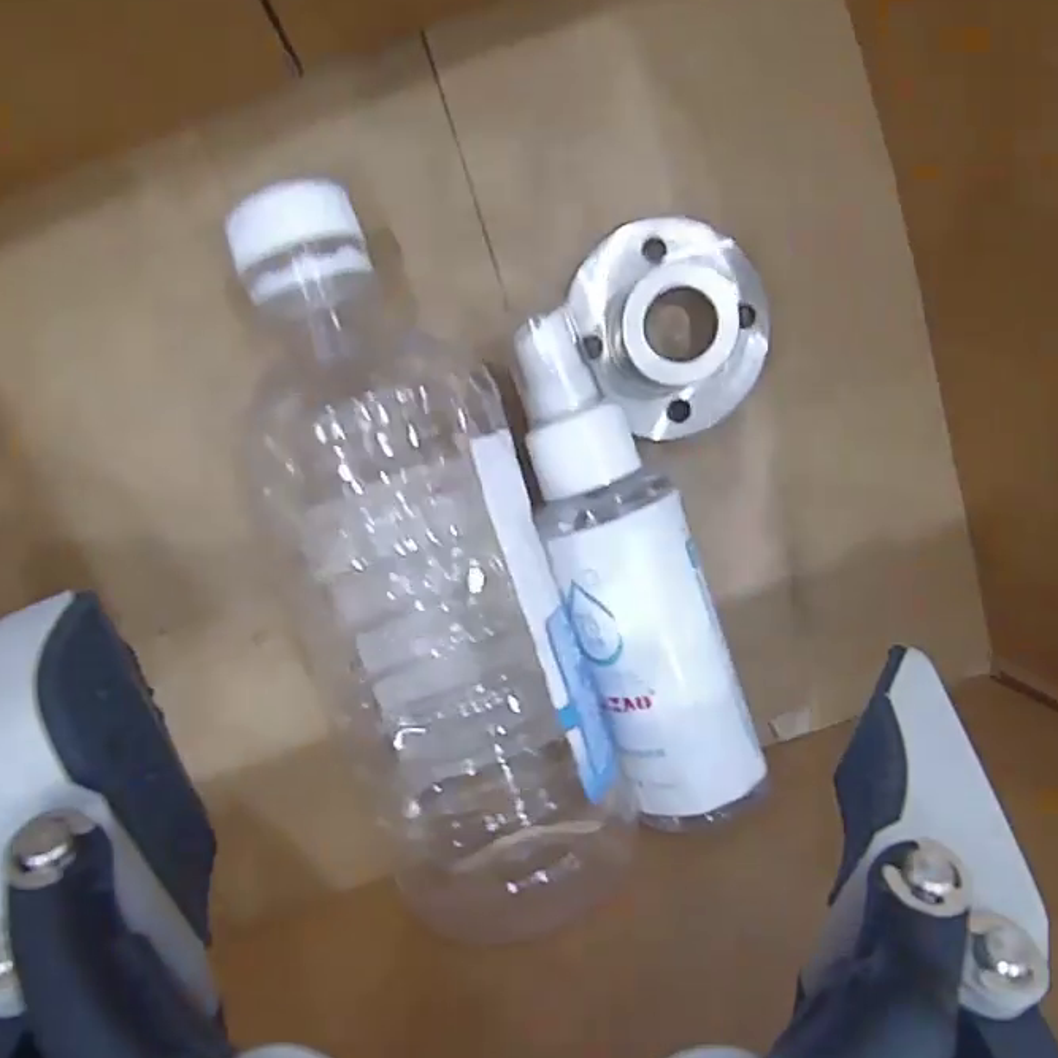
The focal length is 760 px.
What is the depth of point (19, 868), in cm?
7.7
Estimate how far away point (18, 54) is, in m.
0.14
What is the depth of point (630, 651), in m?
0.19
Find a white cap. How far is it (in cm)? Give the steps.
Position in the image: (283, 218)
Endpoints: (227, 237), (352, 208)
Span in pixels = √((352 - 227)² + (237 - 208)²) = 128 px
Real span ≈ 2.8 cm
Depth = focal length × real span / span in pixels = 760 × 2.8 / 128 = 16.6 cm
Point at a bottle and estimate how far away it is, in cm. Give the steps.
Position in the image: (381, 462)
Endpoints: (291, 183), (536, 934)
Span in pixels = √((536 - 291)² + (934 - 183)²) = 790 px
Real span ≈ 18.7 cm
Depth = focal length × real span / span in pixels = 760 × 18.7 / 790 = 18.0 cm
